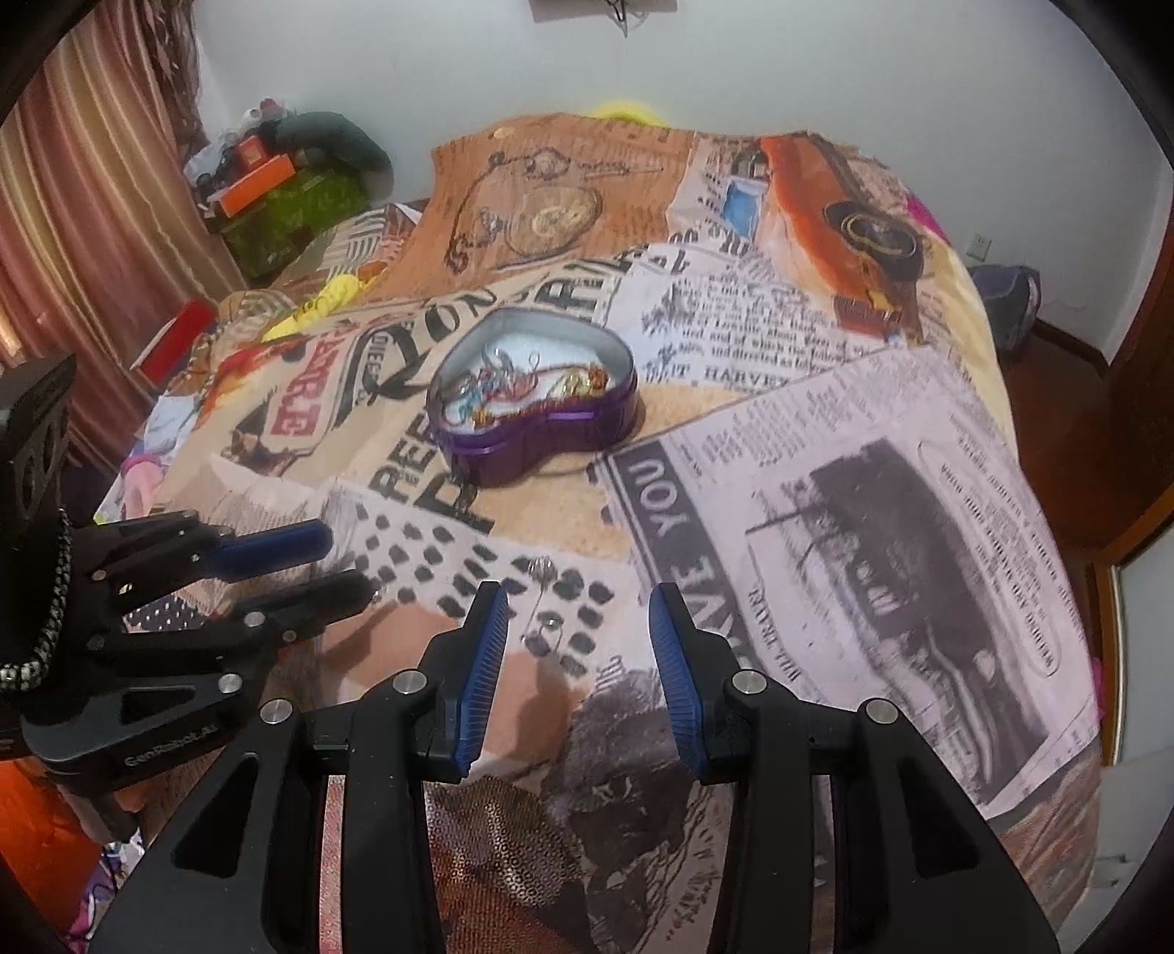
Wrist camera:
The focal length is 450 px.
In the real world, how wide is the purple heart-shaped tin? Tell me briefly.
Just about 98 millimetres.
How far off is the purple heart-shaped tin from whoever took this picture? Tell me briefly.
Maybe 214 millimetres.
